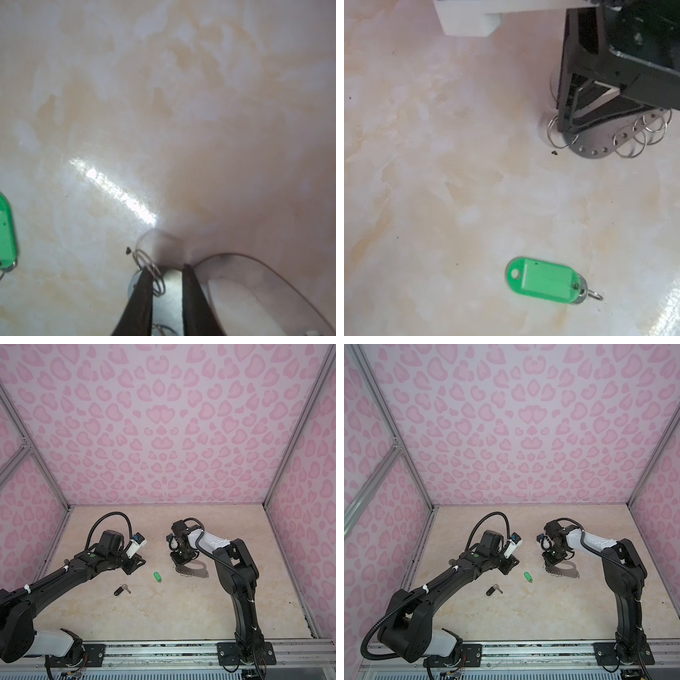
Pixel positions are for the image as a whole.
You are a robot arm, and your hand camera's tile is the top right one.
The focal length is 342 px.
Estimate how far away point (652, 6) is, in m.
0.15
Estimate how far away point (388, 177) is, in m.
0.23
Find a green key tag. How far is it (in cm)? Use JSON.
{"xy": [543, 283], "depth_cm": 22.2}
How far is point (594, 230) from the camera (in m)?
0.24
